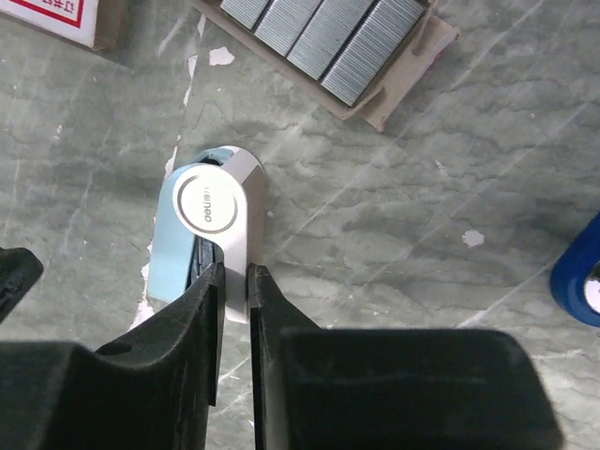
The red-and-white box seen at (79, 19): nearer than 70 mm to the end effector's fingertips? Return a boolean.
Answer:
false
